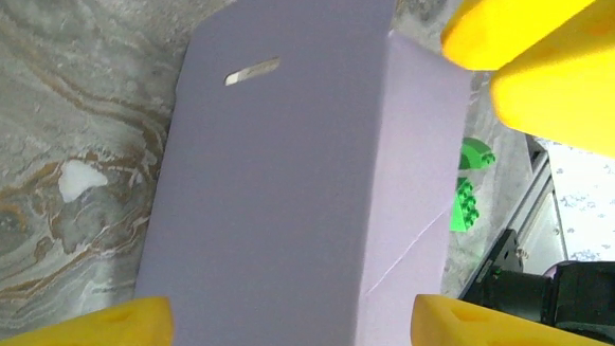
If I wanted my jaws lined up with the paper box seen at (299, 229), how far would I slide sideways?
0.3 cm to the right
If the gripper moves 9.2 cm in the direction it points, is it still short of the paper box, or not? (Y/N)
N
